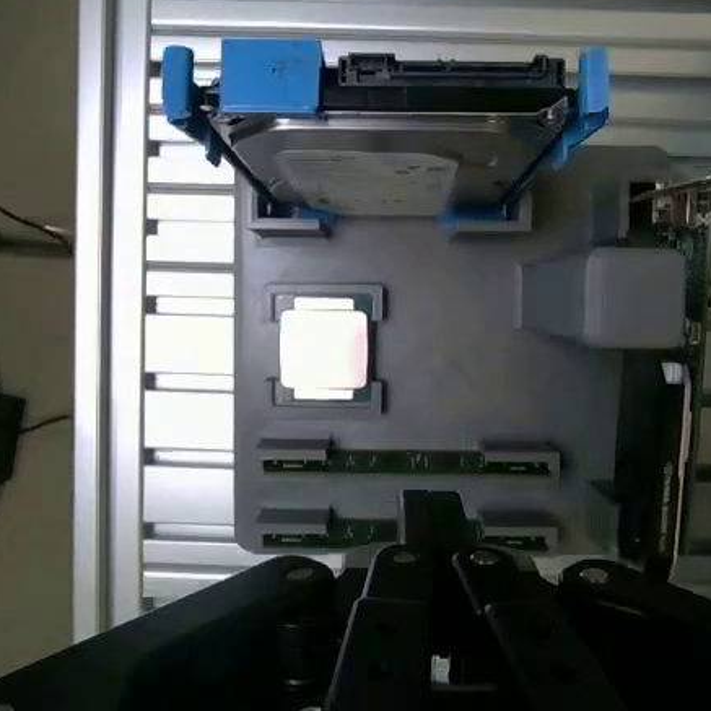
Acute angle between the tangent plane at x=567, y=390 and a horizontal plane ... 0°
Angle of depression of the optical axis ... 84°
